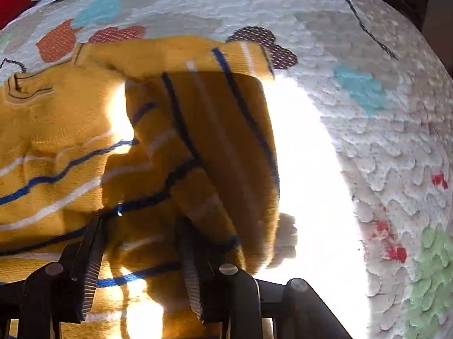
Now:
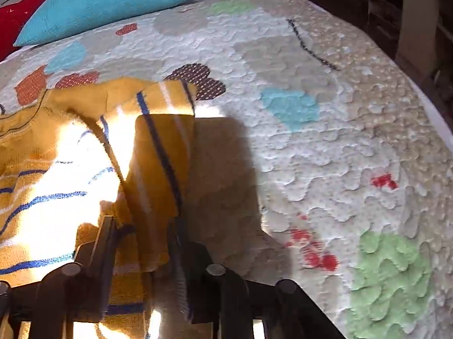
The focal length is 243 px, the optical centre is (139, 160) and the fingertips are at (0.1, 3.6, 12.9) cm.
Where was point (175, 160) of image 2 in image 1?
[266, 130]
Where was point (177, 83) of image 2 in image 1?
[253, 45]
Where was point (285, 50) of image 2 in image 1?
[346, 28]
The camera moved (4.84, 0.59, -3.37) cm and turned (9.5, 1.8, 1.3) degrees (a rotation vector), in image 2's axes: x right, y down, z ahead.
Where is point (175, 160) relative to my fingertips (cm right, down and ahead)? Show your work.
Same point in image 1: (266, 130)
Lens distortion: too large to triangulate
Depth by eye ≈ 16.3 cm
Right of the camera = (x - centre x) × depth / focal length = (175 - 139) × 16.3 / 243 = 2.4 cm
Down from the camera = (y - centre y) × depth / focal length = (160 - 160) × 16.3 / 243 = 0.0 cm
Offset = (right, down, depth) - fingertips = (2.4, 0.0, 16.3) - (0.1, 3.6, 12.9) = (2.3, -3.6, 3.4) cm
Between the fingers? no
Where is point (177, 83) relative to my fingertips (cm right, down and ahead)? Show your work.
Same point in image 1: (253, 45)
Lens distortion: too large to triangulate
Depth by eye ≈ 20.3 cm
Right of the camera ≈ 3.3 cm
Down from the camera ≈ -6.7 cm
Offset = (right, down, depth) - fingertips = (3.3, -6.7, 20.3) - (0.1, 3.6, 12.9) = (3.2, -10.3, 7.4) cm
Between the fingers? no
